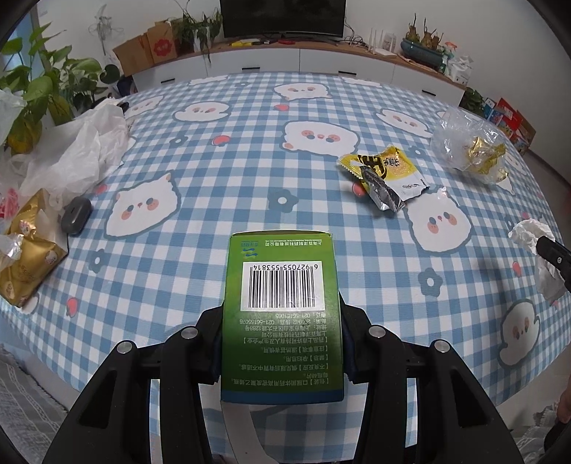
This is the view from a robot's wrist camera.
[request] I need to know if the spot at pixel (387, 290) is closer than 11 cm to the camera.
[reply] No
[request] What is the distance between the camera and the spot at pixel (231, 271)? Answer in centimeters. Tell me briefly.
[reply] I'd estimate 9.1 cm.
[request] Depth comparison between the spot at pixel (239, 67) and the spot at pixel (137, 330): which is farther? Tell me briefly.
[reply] I think the spot at pixel (239, 67).
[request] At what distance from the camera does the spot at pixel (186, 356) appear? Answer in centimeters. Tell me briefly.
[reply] 6.1 cm from the camera.
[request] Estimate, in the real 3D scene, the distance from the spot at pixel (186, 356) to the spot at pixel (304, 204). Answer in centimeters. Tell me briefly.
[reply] ~17.9 cm
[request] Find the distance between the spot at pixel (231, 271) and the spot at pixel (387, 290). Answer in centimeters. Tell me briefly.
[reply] About 14.1 cm apart.
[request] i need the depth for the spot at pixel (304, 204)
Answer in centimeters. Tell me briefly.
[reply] Looks like 21.9 cm.
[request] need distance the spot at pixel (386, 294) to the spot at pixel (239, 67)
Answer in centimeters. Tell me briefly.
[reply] That's roughly 141.8 cm.
